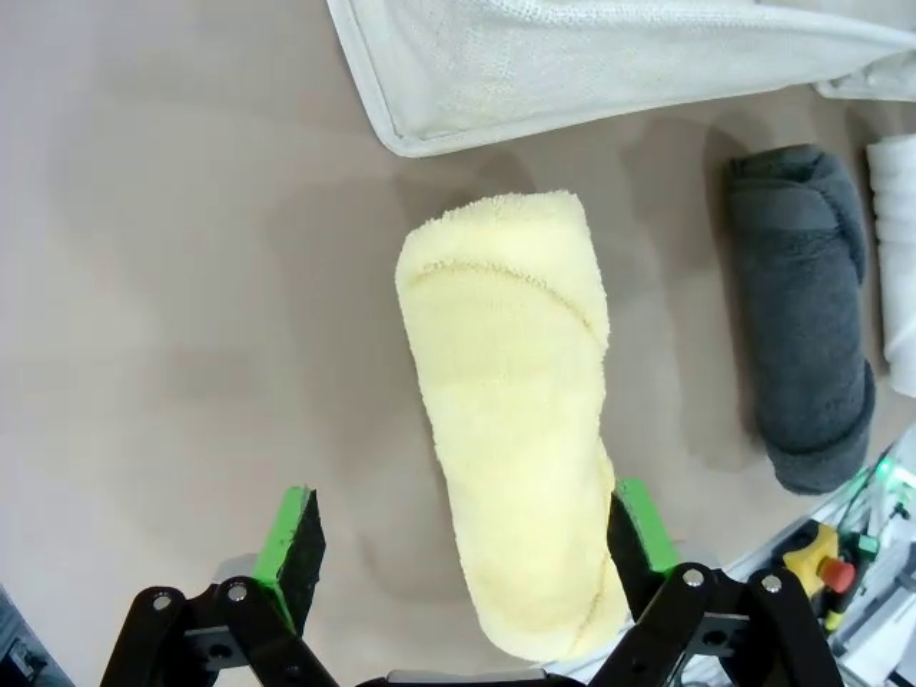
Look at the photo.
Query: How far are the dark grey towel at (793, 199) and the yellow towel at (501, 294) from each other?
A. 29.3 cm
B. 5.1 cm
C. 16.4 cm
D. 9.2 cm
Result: C
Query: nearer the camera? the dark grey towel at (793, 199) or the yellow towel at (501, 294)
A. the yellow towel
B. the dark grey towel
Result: A
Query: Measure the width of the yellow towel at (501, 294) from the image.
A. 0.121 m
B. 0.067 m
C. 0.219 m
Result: B
